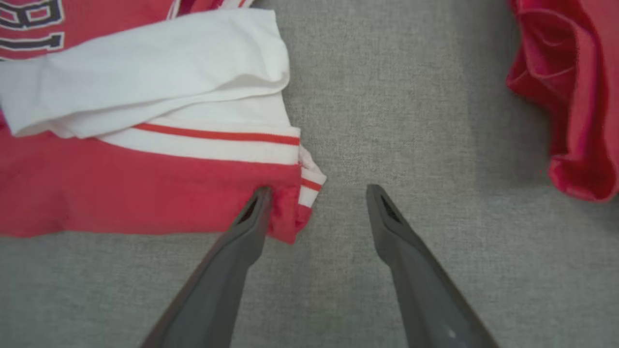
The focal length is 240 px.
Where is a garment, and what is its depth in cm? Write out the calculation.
Pixel: (175, 103)
Edge pixels: (162, 22), (162, 233)
Apparent size = 233 - 22 = 211 px
Actual size ≈ 10.2 cm
Depth = focal length · actual size / apparent size = 240 · 10.2 / 211 = 11.6 cm
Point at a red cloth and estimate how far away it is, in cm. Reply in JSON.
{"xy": [564, 74], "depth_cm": 8.0}
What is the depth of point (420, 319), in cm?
6.1
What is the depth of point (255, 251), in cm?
8.3
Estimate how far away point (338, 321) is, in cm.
10.9
